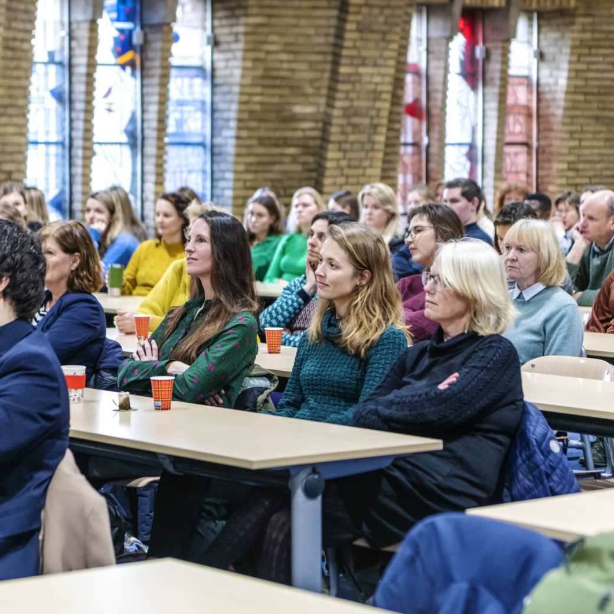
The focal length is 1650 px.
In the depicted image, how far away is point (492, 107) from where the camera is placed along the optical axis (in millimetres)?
20652

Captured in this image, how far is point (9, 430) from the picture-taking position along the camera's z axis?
4055mm

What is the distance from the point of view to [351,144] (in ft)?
57.7

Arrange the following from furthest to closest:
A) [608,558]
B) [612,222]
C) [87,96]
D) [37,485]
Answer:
1. [87,96]
2. [612,222]
3. [37,485]
4. [608,558]

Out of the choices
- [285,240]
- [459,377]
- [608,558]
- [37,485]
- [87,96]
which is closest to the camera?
[608,558]

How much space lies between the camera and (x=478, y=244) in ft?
17.4

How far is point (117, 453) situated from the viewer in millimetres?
4990

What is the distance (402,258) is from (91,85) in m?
6.26

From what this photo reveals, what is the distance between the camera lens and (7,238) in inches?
174

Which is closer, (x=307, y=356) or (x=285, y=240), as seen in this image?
(x=307, y=356)

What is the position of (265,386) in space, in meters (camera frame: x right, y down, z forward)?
(-0.16, 0.31, 6.34)

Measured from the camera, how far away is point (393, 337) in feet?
19.0

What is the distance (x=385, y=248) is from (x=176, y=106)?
11.4 metres

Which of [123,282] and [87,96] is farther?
[87,96]

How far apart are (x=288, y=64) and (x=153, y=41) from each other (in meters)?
1.50

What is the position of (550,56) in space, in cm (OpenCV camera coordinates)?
(317, -326, 2147)

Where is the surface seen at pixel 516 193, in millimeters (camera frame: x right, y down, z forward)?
(1917, -1041, 15100)

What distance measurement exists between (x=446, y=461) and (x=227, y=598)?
2.16 metres

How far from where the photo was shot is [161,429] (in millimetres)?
4974

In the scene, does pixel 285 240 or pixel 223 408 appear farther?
pixel 285 240

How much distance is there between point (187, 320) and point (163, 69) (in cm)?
1015

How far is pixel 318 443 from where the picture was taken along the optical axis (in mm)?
4669

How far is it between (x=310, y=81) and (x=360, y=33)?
0.71m
